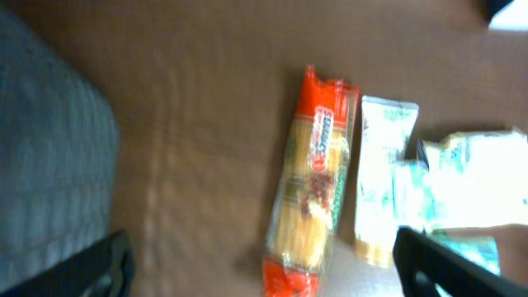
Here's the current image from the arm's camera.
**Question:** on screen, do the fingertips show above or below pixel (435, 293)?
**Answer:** Above.

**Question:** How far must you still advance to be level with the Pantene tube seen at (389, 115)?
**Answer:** 0.275 m.

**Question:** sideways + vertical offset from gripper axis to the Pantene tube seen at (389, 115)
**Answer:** Right: 0.170 m and down: 0.047 m.

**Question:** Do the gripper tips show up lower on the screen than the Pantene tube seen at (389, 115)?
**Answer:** Yes.

